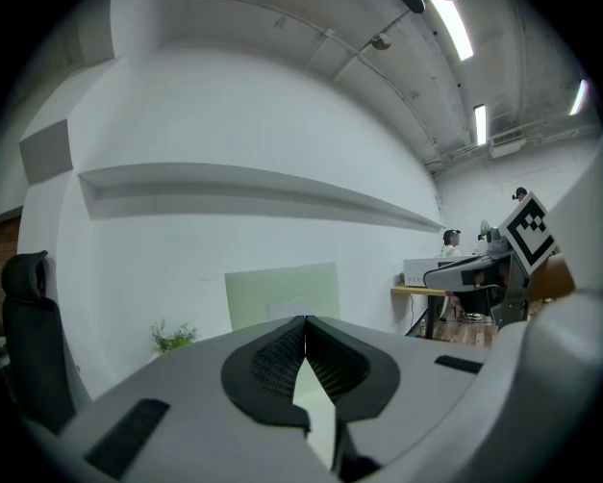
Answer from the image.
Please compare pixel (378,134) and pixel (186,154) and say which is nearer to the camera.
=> Pixel (186,154).
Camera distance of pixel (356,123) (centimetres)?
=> 114.4 cm.
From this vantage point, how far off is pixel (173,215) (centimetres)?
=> 50.8 cm.
